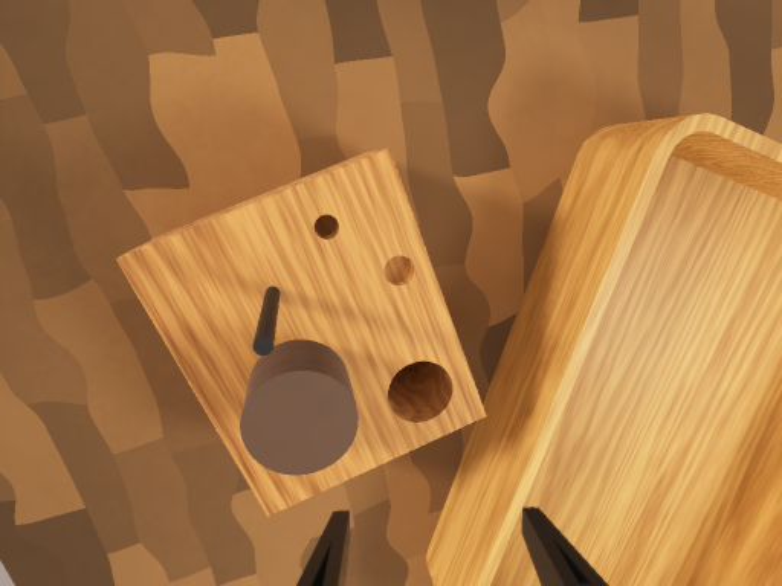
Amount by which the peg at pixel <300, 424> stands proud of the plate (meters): 0.029
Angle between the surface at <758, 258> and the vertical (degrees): 90
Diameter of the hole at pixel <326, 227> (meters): 0.009
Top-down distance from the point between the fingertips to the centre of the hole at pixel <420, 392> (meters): 0.024
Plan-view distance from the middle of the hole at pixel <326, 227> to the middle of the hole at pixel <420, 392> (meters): 0.079
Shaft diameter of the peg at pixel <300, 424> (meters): 0.039
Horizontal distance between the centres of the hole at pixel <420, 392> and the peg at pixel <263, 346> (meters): 0.074
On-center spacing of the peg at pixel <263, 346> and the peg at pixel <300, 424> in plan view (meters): 0.039
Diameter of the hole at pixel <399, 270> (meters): 0.012
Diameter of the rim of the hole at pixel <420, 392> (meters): 0.028
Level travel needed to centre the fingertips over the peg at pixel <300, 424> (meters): 0.031
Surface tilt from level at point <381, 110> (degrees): 0
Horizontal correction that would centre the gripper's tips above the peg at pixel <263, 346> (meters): 0.050
